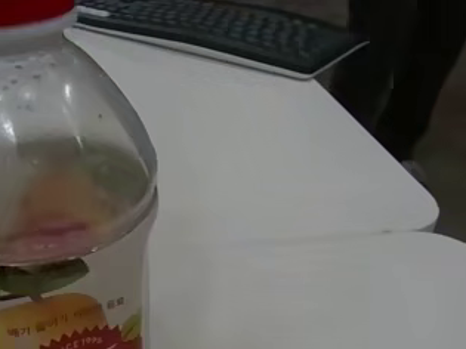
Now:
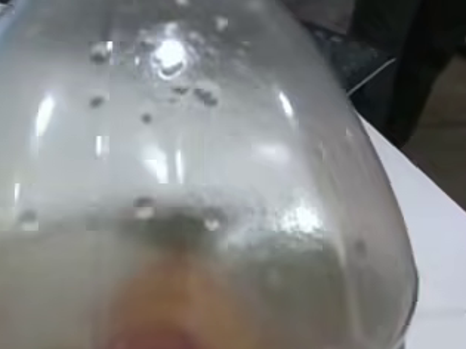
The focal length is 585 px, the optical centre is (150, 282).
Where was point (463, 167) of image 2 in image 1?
out of view
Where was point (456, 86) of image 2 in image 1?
out of view
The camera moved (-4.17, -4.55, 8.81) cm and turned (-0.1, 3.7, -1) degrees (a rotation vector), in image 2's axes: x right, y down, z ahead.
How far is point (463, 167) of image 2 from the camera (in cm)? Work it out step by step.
Same point in image 1: out of view, so can't triangulate
Depth ≈ 195.3 cm
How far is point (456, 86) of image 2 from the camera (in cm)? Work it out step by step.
Same point in image 1: out of view, so can't triangulate
Depth ≈ 255.6 cm
